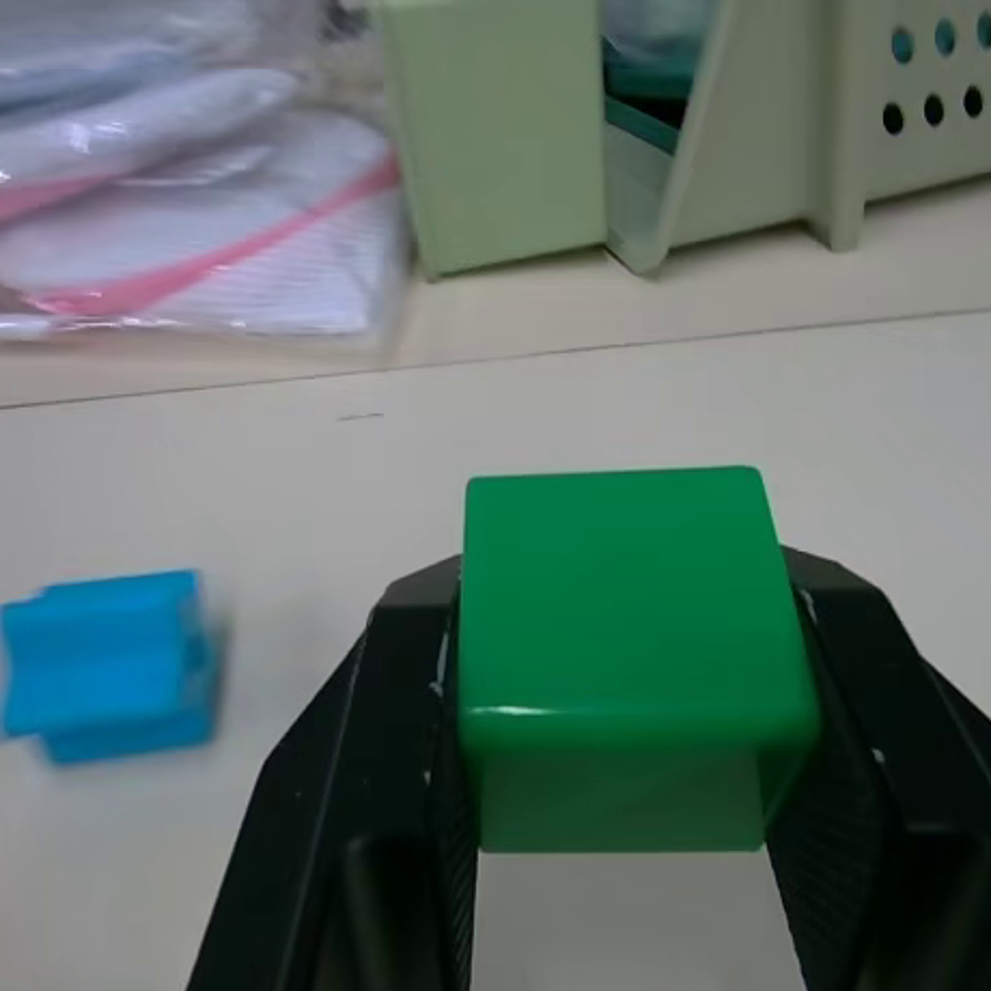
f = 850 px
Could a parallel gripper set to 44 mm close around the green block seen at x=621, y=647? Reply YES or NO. YES
